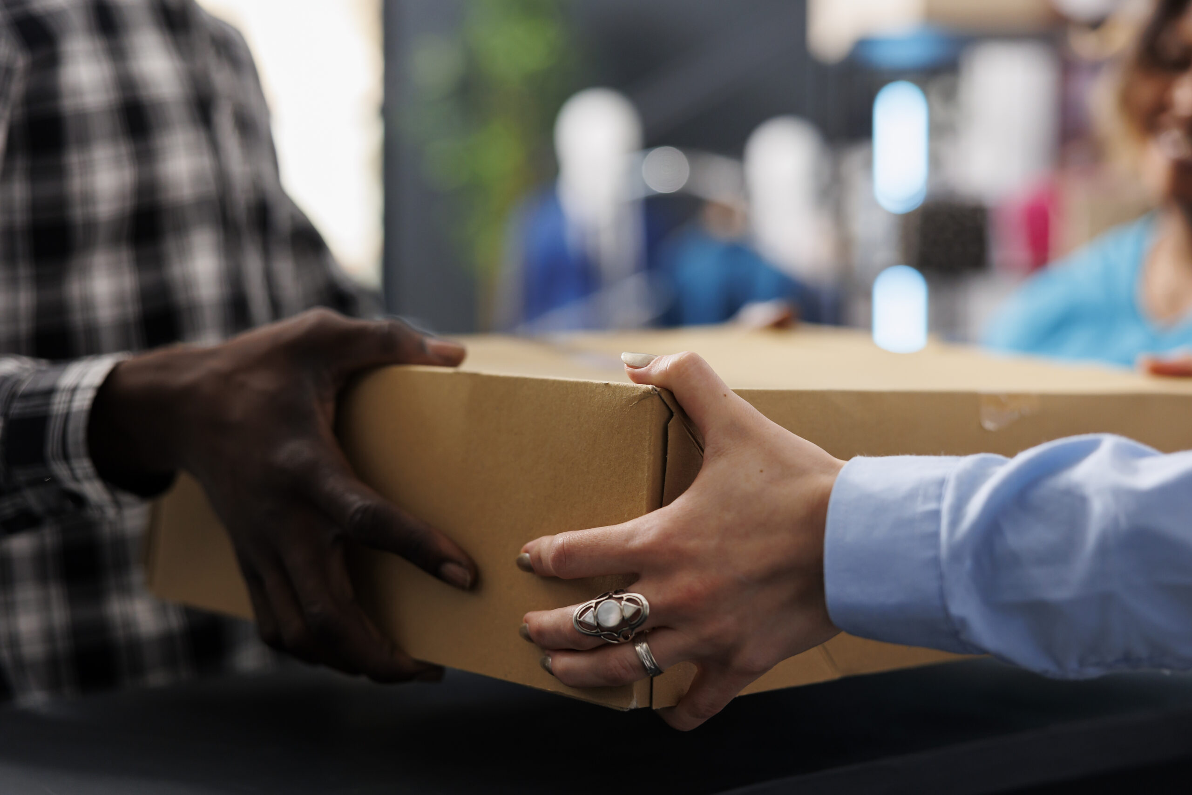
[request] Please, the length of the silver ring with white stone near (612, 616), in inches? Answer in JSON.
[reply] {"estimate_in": 1.5}
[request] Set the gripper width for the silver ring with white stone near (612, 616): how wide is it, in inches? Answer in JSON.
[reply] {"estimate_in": 1.0}
